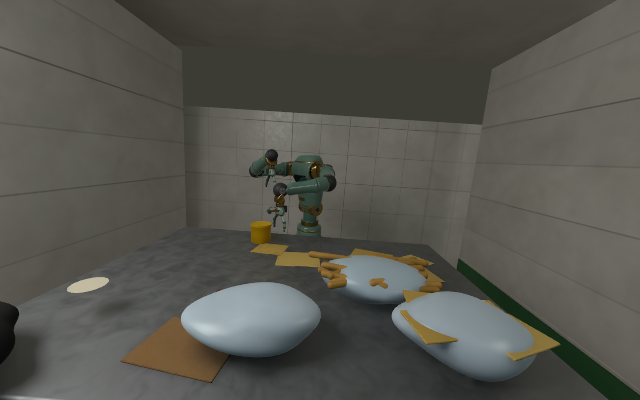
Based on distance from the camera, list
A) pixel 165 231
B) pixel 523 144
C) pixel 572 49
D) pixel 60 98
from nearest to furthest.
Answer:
pixel 60 98
pixel 572 49
pixel 523 144
pixel 165 231

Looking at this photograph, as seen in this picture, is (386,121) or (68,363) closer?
(68,363)

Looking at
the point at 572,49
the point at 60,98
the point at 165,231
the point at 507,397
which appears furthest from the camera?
the point at 165,231

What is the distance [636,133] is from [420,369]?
1.456m

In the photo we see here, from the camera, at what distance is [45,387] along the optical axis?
0.420m

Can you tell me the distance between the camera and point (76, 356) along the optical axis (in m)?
0.485

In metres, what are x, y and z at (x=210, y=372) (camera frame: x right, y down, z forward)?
(-0.211, 0.333, 0.465)

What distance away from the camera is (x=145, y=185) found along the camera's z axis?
1811 millimetres

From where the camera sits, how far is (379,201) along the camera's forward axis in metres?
2.639

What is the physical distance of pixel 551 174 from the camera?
56.97 inches

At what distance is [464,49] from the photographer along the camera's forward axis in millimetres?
2126

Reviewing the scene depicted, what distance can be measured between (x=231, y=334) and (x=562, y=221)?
1788 millimetres

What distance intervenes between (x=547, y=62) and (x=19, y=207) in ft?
9.719

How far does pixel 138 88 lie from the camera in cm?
168.0

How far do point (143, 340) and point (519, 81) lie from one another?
2.498 metres

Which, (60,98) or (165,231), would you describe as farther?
(165,231)

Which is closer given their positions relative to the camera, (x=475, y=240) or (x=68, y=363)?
(x=68, y=363)

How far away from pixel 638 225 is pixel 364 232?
190.0 cm

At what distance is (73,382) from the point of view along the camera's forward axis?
432 millimetres

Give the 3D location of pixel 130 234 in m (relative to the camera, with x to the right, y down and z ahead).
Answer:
(-1.340, 0.244, 1.703)

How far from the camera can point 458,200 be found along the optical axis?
260.9 cm

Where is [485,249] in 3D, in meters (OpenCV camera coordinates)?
(1.362, 0.407, 1.982)

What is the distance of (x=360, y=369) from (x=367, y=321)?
0.525 feet
